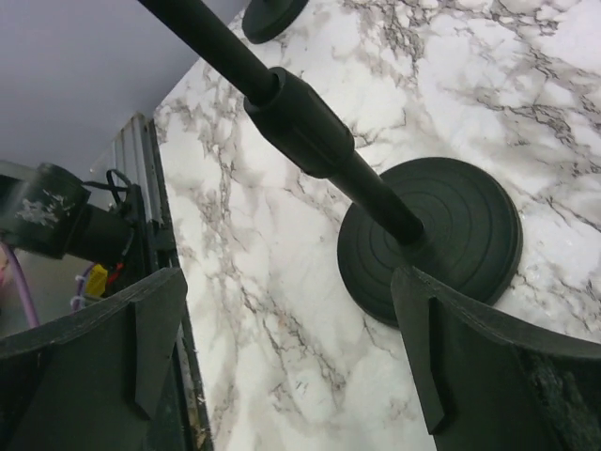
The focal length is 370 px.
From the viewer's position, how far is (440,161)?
0.747ft

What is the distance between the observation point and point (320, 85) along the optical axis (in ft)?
1.16

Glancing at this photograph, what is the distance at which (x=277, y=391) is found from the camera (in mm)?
251

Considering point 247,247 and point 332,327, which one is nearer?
point 332,327

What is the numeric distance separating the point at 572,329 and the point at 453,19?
0.791ft

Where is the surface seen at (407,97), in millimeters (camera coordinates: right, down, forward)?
(80, -100, 283)

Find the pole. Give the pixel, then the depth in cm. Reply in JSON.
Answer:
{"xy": [300, 128], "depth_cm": 12.4}

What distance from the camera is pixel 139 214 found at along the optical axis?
0.47m

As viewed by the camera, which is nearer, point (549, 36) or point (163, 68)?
point (549, 36)

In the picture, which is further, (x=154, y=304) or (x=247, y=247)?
(x=247, y=247)

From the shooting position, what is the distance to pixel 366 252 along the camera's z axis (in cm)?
23.3

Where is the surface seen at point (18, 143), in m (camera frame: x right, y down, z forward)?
(-0.476, -0.141, 0.609)

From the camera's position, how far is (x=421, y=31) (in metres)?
0.30

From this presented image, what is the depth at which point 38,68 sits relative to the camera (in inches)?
21.49

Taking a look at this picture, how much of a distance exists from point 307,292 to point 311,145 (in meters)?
0.16

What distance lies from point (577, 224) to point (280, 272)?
194 millimetres

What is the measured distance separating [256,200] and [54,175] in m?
0.21

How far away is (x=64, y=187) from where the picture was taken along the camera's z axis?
369 mm
